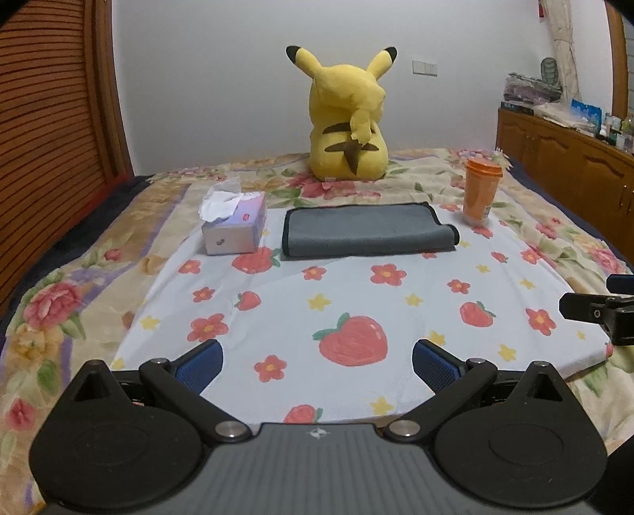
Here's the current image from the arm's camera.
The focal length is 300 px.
Of the white strawberry-print cloth near x=357, y=301 and the grey towel near x=367, y=230, the one nearer the lens is the white strawberry-print cloth.
From where the picture was taken, the tissue box near x=234, y=228 is about 0.454 meters away.
The range from the camera to the surface at x=330, y=204 is 0.688 meters.
Of the orange cup near x=482, y=190 and the yellow Pikachu plush near x=347, y=127, the one farther from the camera is the yellow Pikachu plush.
